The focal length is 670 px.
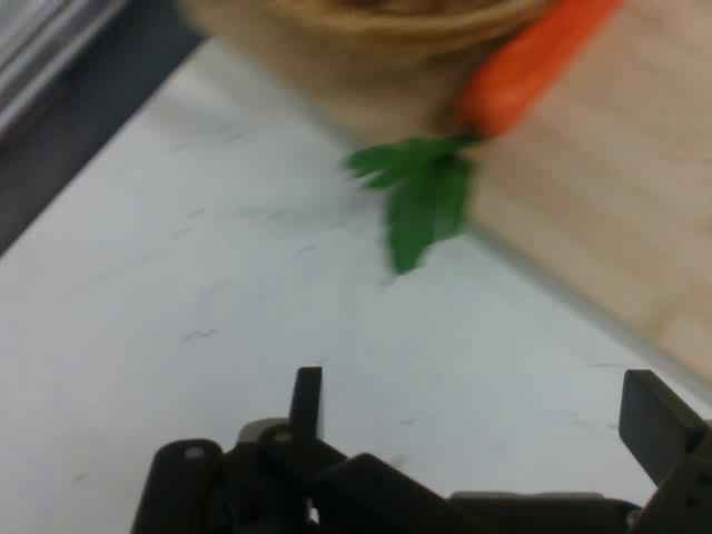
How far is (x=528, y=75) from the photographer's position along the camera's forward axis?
0.37 metres

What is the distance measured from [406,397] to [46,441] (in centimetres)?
19.9

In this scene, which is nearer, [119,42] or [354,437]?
[354,437]

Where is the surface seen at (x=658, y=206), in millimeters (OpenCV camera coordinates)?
(170, -34, 383)

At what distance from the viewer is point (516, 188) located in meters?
0.39

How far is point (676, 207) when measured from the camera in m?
0.38

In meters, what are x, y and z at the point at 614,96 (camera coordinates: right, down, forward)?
(0.151, -0.100, 0.399)

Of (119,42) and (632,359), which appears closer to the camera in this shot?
(632,359)

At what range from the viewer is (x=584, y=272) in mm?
378

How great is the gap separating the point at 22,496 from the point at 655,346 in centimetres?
35.2

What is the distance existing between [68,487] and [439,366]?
211 mm

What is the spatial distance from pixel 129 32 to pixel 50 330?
19.9cm

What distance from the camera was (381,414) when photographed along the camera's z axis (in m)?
0.36

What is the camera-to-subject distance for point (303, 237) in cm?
38.6

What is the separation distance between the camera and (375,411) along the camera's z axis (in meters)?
0.36

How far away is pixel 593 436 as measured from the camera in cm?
35.3

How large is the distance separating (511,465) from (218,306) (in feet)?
0.59

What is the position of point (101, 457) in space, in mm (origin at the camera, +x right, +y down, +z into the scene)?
(-138, 104, 368)

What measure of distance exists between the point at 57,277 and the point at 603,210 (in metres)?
0.32

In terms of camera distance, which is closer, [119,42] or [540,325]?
[540,325]

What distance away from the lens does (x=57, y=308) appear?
1.271ft
